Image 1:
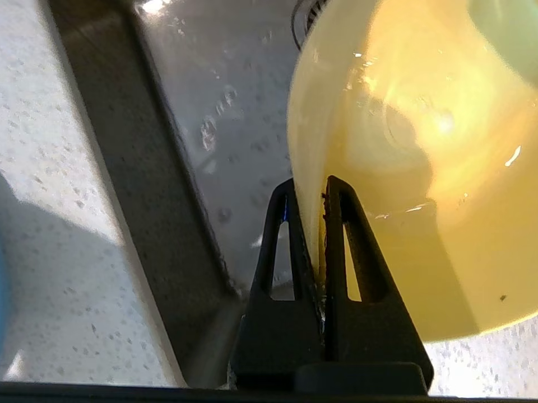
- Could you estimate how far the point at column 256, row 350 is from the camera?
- It's 7.2 centimeters away.
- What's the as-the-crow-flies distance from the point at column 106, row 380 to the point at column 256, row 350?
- Around 17.1 centimeters, point to point.
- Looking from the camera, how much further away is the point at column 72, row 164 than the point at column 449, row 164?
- My estimate is 6.0 centimeters.
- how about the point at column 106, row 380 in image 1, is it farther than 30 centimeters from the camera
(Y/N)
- N
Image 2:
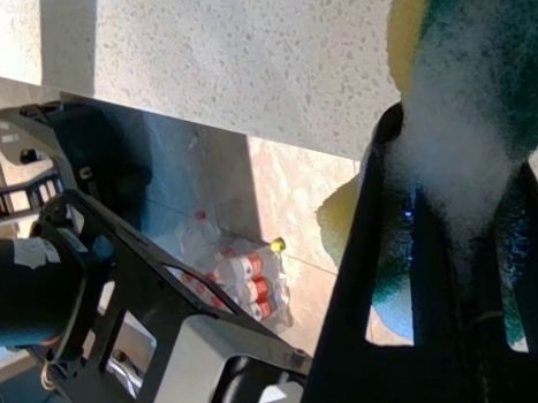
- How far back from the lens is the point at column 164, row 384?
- Approximately 57.2 centimeters.
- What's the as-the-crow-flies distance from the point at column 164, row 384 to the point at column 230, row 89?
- Just about 26.2 centimeters.
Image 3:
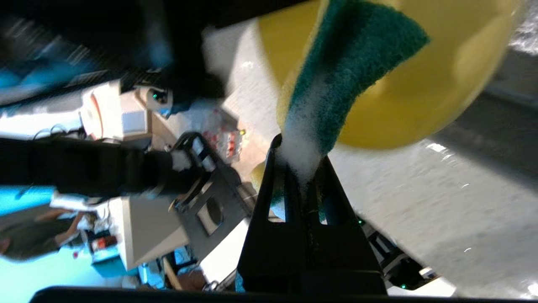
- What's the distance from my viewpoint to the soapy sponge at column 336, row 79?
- Around 9.5 centimeters.
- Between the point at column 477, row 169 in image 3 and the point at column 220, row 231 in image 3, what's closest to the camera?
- The point at column 477, row 169 in image 3, I think.
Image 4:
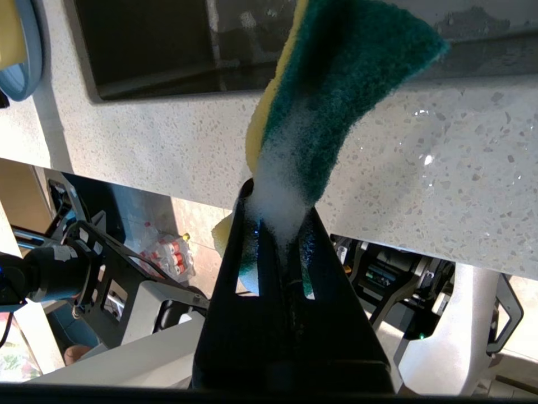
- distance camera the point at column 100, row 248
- I'd say 58.3 centimeters.
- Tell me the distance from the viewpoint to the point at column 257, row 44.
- Close to 48.6 centimeters.
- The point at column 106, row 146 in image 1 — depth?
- The depth is 22.5 centimeters.
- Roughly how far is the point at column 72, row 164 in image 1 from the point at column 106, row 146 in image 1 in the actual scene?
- 2.4 centimeters or so.
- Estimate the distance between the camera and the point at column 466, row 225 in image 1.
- The depth is 15.0 centimeters.
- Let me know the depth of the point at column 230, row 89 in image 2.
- The camera is 40.5 centimeters from the point at column 230, row 89 in image 2.
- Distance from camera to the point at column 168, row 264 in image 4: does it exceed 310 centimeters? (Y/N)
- N
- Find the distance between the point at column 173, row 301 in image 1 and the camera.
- The depth is 23.9 centimeters.
